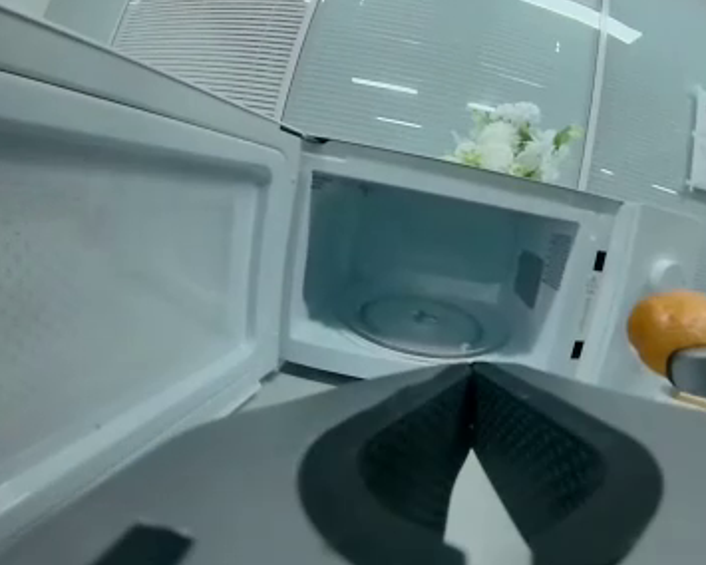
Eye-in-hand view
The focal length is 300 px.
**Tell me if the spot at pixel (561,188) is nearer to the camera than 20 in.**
yep

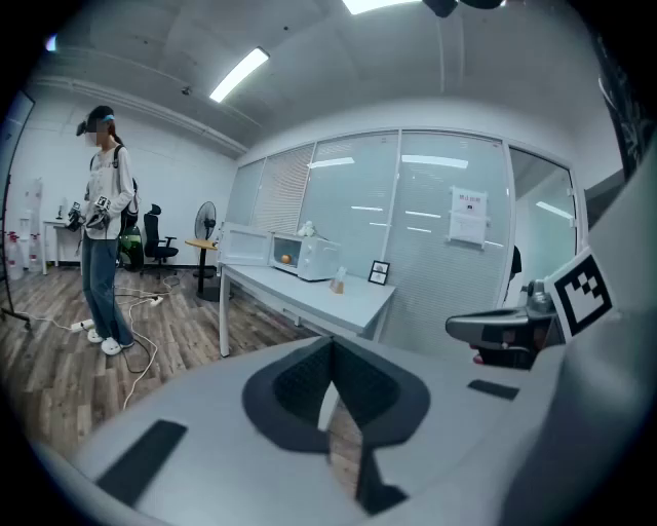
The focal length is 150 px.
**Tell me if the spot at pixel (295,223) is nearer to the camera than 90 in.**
yep

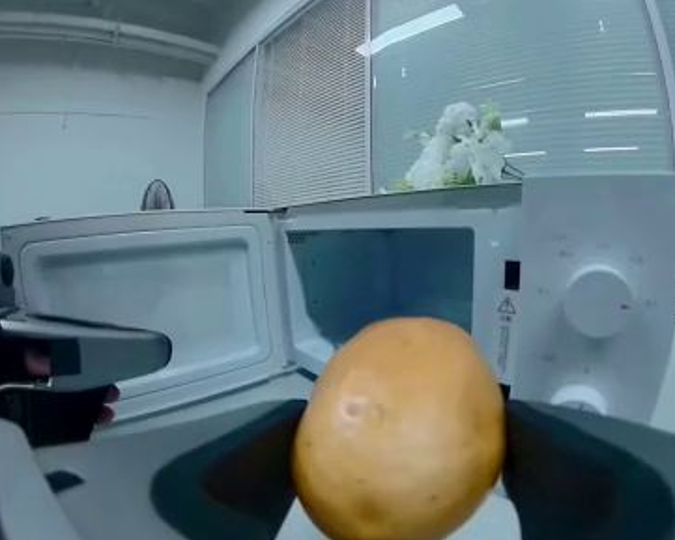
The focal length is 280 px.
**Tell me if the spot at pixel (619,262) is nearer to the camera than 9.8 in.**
yep

